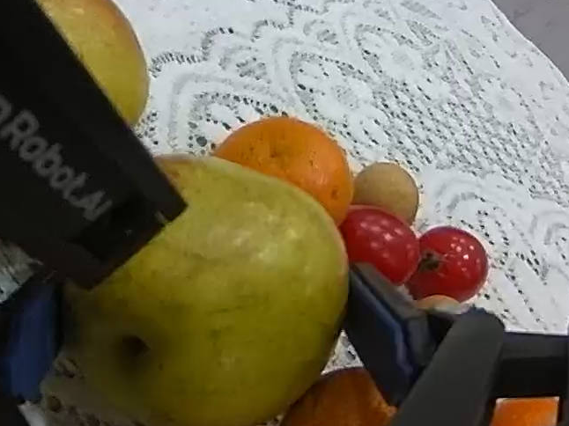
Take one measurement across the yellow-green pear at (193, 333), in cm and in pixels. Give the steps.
True size ≈ 5.6 cm
Endpoints: (138, 421), (290, 184)
Size in pixels = √((290 - 138)² + (421 - 184)²) = 282 px
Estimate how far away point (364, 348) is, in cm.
11.7
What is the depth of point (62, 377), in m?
0.150
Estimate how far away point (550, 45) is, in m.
1.521
